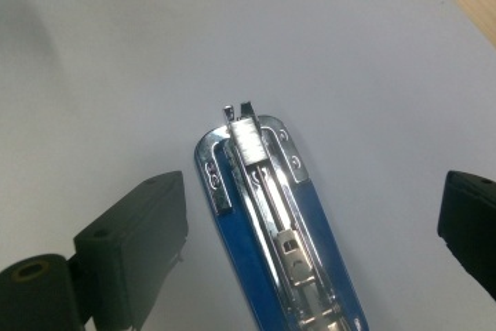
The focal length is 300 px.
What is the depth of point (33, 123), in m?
0.176
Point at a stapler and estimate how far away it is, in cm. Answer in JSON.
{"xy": [270, 207], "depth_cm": 14.1}
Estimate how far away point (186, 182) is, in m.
0.173
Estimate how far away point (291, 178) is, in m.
0.160
